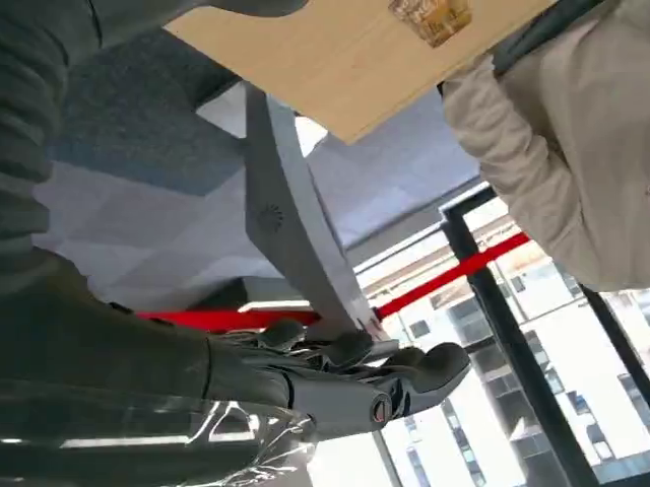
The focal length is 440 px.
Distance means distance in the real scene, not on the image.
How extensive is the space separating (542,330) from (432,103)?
6.585 feet

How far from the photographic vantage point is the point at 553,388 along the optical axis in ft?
9.902

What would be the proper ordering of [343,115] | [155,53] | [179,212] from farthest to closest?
1. [179,212]
2. [155,53]
3. [343,115]

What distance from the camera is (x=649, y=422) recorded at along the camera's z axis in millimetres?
2690

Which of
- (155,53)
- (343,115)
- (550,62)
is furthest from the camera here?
(155,53)

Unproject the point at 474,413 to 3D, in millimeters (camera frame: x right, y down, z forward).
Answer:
(1180, 1340, 3378)

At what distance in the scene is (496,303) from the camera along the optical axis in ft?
10.693

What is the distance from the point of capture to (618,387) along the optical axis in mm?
2793

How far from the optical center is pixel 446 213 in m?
3.468

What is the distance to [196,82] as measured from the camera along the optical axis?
1431mm

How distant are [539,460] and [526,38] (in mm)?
3223

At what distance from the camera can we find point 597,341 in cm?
291.6

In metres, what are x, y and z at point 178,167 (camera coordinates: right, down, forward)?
(-0.590, -0.306, 1.808)

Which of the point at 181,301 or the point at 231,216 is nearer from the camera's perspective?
the point at 231,216

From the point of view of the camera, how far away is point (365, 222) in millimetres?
3178

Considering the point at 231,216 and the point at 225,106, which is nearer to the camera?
the point at 225,106

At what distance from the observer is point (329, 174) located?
233.7 cm

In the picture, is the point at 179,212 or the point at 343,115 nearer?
the point at 343,115

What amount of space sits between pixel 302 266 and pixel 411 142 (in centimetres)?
132.7

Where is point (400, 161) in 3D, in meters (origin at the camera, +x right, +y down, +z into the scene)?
(0.437, -0.471, 2.515)

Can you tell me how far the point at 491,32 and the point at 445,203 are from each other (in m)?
2.897

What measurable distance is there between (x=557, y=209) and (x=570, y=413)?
2.748m

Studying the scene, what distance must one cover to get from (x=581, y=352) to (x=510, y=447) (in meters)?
0.908
